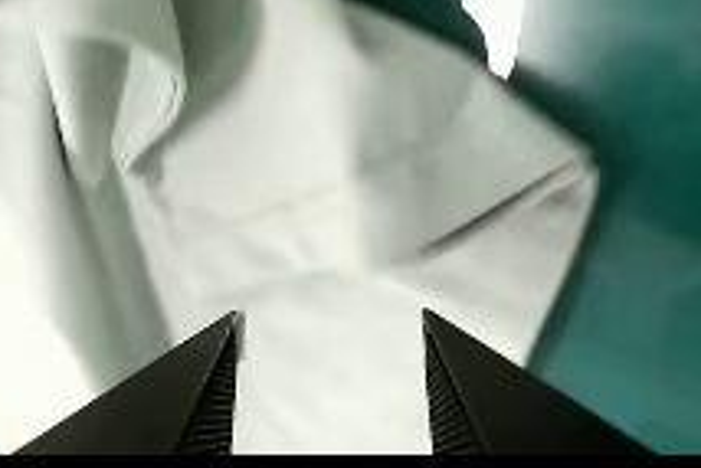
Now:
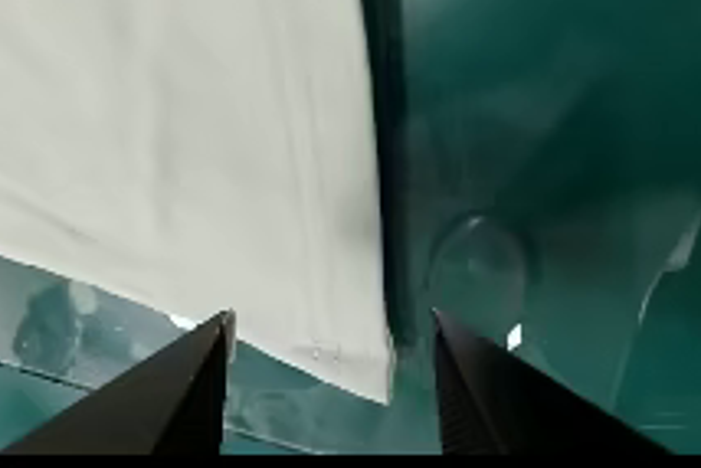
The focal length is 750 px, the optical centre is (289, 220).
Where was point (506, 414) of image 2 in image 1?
on the gripper
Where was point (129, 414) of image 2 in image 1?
on the gripper
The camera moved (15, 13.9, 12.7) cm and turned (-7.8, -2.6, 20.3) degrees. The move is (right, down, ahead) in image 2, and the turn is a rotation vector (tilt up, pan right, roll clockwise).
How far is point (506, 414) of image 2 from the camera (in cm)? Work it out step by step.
Same point in image 1: it moves with the camera, so can't triangulate
Depth ≈ 11.6 cm
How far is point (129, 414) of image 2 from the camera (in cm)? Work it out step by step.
Same point in image 1: it moves with the camera, so can't triangulate
Depth ≈ 11.6 cm
